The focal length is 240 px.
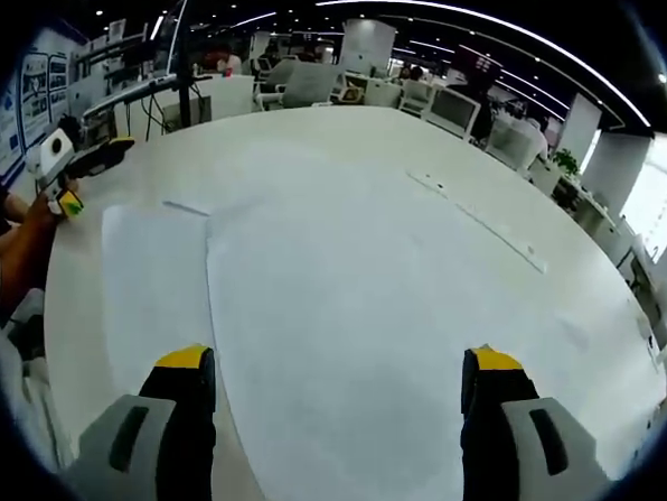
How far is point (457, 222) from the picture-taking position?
11.71 inches

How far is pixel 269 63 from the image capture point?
323.7cm

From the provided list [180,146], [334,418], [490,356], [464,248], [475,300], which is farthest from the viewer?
[180,146]

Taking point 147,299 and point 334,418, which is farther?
point 147,299

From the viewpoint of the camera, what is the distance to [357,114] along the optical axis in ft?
2.182

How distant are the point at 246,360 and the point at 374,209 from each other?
21.8cm

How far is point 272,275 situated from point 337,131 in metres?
0.421

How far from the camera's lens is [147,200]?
0.776 ft

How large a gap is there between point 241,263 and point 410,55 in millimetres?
6541

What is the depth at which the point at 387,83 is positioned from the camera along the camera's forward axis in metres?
2.762

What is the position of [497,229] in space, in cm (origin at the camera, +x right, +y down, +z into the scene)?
(26.1, -3.3, 31.0)

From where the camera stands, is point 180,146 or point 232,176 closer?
point 232,176

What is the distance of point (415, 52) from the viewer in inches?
157.15

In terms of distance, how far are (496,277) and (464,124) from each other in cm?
199.2

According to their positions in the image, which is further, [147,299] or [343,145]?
[343,145]

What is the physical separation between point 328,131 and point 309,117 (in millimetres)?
131

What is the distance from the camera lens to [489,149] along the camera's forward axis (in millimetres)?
1767

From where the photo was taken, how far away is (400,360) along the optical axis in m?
0.152

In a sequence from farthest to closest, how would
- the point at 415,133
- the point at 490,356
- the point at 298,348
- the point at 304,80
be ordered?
the point at 304,80
the point at 415,133
the point at 298,348
the point at 490,356

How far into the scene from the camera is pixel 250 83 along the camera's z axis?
1543 mm

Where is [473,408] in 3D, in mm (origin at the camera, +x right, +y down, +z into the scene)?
(56, 64, 66)

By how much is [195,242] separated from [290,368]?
15.1 cm

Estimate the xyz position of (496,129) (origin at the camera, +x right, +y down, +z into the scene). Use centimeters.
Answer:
(155.2, -115.2, 163.3)
